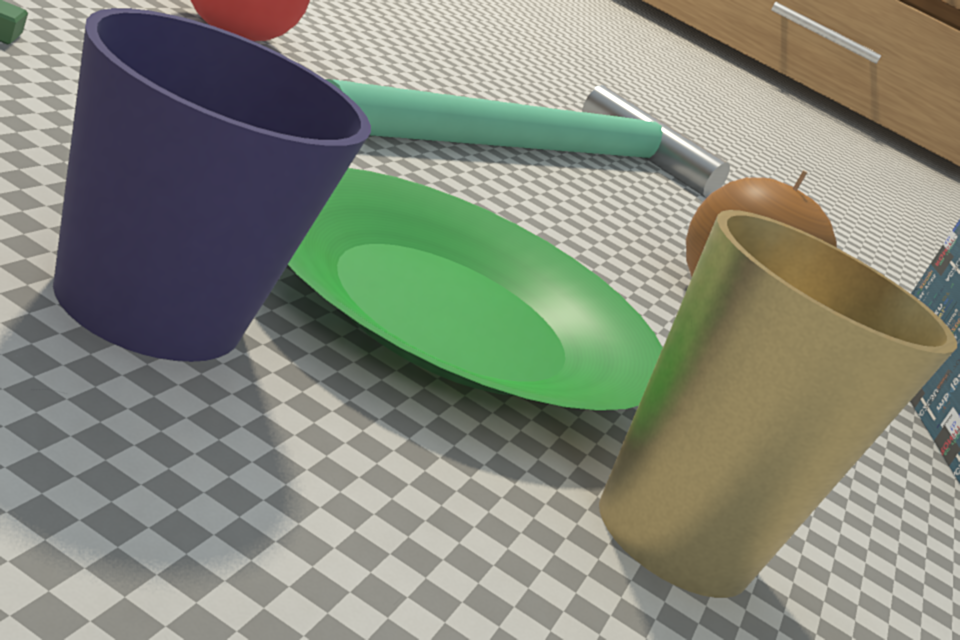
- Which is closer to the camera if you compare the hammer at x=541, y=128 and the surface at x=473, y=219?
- The surface at x=473, y=219
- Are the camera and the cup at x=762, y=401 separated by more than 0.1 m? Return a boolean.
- True
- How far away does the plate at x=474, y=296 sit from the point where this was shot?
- 0.460 m
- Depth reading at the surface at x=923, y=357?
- 0.307 m
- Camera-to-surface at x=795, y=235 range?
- 0.364 m
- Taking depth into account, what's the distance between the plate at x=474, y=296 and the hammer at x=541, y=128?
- 0.247 m
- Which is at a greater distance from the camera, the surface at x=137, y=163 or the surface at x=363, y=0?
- The surface at x=363, y=0
